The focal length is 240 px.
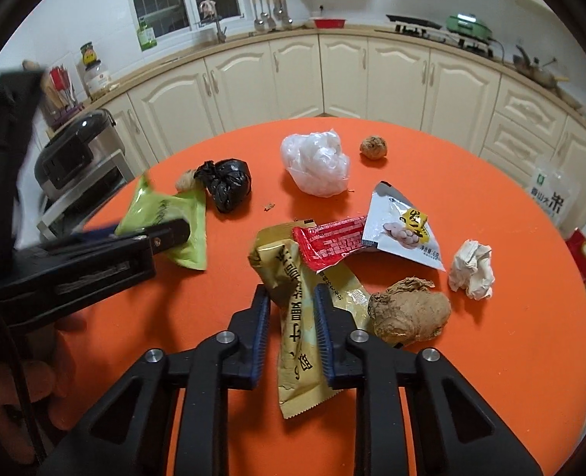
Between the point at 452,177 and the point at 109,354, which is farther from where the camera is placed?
the point at 452,177

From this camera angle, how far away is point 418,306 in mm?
98

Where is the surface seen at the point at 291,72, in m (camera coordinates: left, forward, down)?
(0.006, 1.279, -1.078)

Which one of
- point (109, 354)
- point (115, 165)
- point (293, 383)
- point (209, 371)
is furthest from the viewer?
point (115, 165)

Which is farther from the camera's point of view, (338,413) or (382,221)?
(382,221)

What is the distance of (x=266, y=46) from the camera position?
105.6 centimetres

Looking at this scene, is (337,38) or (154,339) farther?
(337,38)

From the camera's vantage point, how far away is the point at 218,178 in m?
0.185

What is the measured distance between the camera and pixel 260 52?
106.2 centimetres

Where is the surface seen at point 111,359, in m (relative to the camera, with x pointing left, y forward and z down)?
(0.127, 0.114, 0.087)

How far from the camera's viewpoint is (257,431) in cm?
8.8

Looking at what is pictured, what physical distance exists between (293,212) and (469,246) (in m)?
0.127

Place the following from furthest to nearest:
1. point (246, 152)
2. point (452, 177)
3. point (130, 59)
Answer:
point (130, 59) > point (246, 152) > point (452, 177)

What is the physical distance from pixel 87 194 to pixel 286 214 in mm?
640

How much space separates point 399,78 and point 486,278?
144.7cm

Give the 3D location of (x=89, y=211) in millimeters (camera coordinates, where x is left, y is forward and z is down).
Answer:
(577, 488, -74)

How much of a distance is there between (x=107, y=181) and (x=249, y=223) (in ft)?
1.898

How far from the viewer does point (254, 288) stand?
0.469ft

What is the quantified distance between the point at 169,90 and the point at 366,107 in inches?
48.13

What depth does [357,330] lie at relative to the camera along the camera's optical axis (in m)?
0.081

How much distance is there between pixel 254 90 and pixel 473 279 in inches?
57.31

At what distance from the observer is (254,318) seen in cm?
9.2

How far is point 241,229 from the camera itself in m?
0.175
